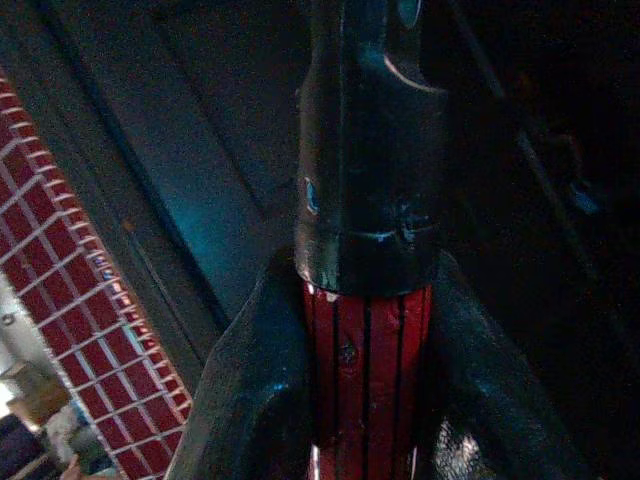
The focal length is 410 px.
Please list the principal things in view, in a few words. Gripper fingers, black cylindrical part, red striped section, red gridded surface, blurred clutter
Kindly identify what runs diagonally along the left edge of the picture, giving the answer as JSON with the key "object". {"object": "red surface with a white grid pattern"}
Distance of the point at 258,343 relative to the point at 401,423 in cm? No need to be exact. 3 cm
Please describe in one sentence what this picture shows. In a dimly lit close-up, a red section with dark lengthwise stripes sits between two dark gripper fingers below a black cylindrical part, with a dark background and a red, white-lined grid surface at the left.
